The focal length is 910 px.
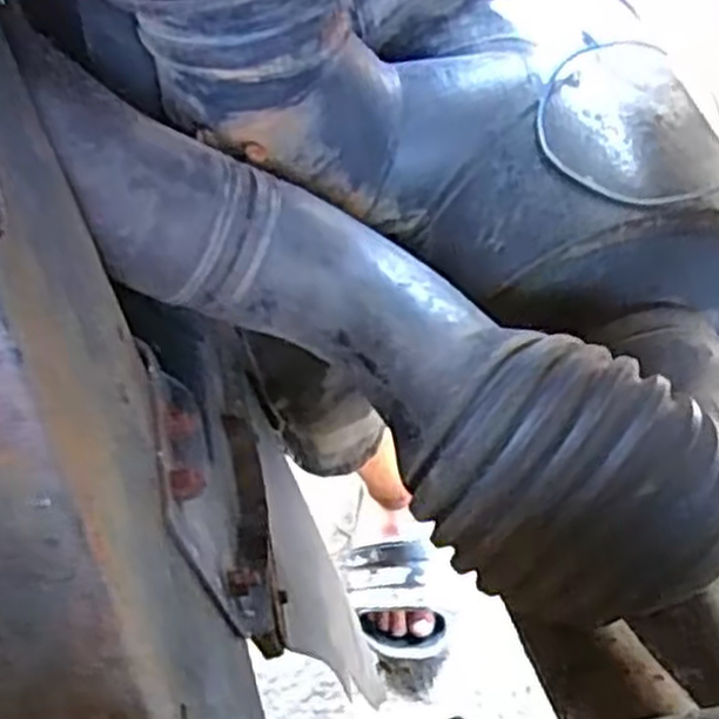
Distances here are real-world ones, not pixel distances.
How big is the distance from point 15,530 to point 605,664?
0.42 meters

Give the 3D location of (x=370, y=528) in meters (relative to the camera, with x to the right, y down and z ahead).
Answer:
(0.014, 0.204, 1.087)

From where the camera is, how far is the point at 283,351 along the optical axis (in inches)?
28.25

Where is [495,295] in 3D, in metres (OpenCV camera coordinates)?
(0.074, -0.034, 0.487)

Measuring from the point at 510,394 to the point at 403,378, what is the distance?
0.05 m

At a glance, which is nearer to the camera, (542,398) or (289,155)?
(542,398)

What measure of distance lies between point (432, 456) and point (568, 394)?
0.07m

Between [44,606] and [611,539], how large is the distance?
240 mm

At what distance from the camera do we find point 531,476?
15.72 inches

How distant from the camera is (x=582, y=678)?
0.57 metres

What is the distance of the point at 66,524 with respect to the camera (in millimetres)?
269

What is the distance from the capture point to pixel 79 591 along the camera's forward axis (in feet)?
0.90

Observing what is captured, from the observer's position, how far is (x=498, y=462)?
0.40m

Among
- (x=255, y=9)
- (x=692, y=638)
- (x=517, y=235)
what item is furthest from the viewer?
(x=692, y=638)

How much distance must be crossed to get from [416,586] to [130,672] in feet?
2.43

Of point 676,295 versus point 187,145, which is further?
point 676,295

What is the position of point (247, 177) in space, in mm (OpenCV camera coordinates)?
(-52, -85, 434)

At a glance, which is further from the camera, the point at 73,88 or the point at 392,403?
the point at 392,403

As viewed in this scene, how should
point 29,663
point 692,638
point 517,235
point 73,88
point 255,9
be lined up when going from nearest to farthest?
point 29,663
point 73,88
point 255,9
point 517,235
point 692,638

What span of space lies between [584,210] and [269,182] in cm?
16.4

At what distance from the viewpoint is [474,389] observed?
403mm

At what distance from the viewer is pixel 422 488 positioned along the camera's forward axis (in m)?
0.42

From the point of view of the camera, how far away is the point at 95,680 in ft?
0.93
